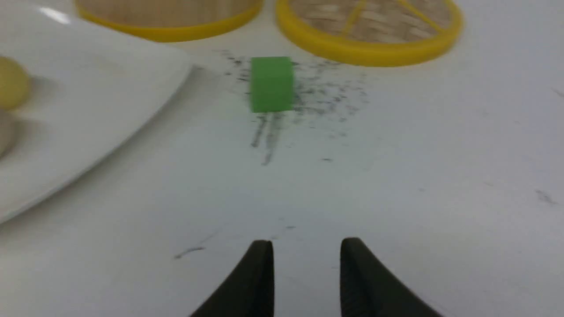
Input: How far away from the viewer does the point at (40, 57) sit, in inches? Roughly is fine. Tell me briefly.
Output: It's 13 inches away.
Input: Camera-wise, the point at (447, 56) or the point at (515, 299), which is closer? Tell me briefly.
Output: The point at (515, 299) is closer.
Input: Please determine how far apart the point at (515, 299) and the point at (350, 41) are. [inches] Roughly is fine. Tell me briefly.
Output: roughly 9 inches
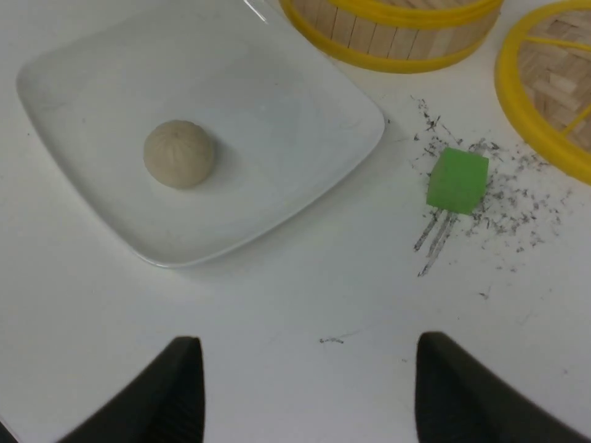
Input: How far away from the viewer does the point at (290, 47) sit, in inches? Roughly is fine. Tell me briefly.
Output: It's 19 inches away.
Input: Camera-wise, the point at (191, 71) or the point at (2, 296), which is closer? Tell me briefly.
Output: The point at (2, 296) is closer.
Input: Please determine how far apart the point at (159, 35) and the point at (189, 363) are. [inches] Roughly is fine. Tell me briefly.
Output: roughly 17 inches
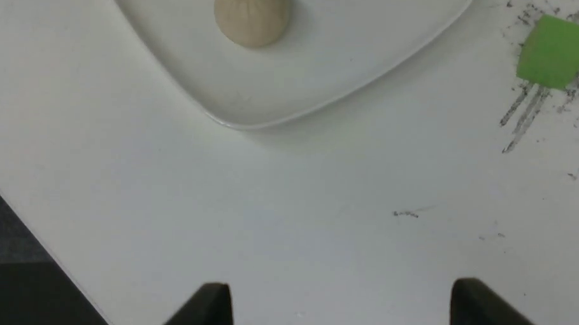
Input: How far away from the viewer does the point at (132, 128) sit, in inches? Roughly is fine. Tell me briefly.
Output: It's 15 inches away.
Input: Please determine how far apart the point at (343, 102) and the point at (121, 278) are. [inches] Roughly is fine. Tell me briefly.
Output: roughly 7 inches
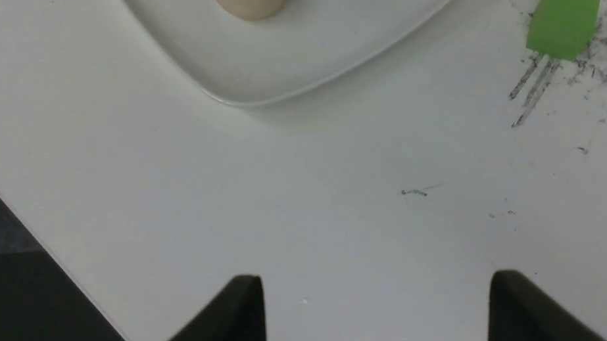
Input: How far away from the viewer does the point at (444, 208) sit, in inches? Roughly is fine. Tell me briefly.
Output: It's 14 inches away.
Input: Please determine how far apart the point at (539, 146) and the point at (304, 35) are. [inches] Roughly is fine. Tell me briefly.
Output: roughly 7 inches
